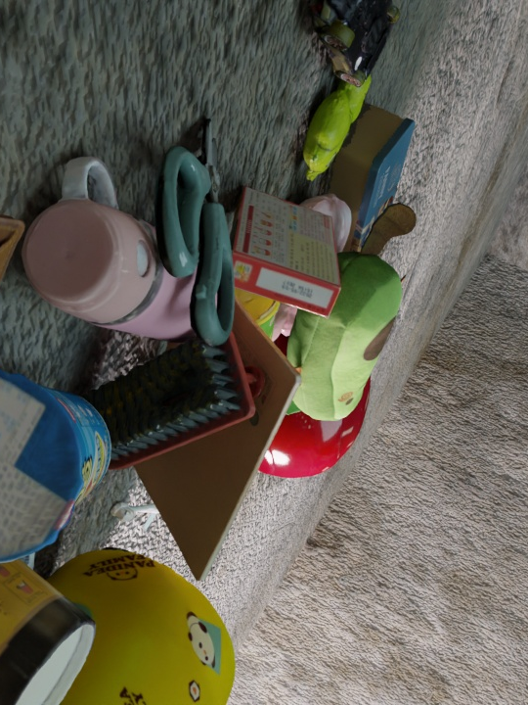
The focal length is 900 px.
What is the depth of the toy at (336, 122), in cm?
78.8
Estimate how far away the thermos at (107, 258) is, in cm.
54.1
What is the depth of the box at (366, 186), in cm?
93.4
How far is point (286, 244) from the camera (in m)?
0.641
